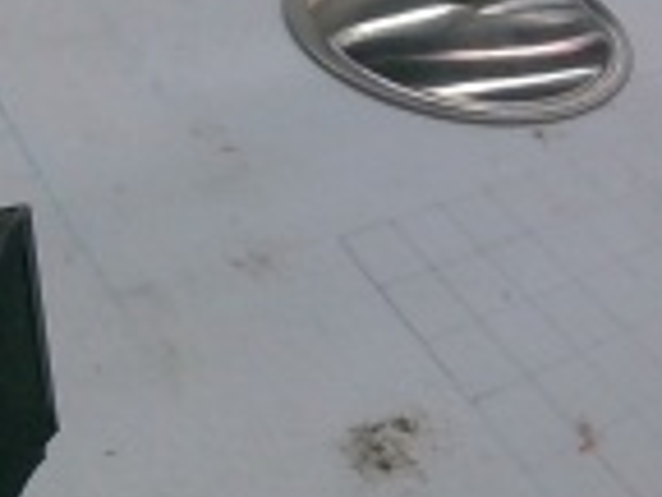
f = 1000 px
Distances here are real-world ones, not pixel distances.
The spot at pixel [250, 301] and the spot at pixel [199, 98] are 103 mm apart.
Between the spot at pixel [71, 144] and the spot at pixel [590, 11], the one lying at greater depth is the spot at pixel [590, 11].
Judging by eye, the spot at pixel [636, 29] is 442 mm from the camera.
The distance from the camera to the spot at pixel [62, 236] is 307 mm.
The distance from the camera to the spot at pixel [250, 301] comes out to 295 mm.
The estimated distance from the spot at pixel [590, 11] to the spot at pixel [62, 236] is 259 mm.
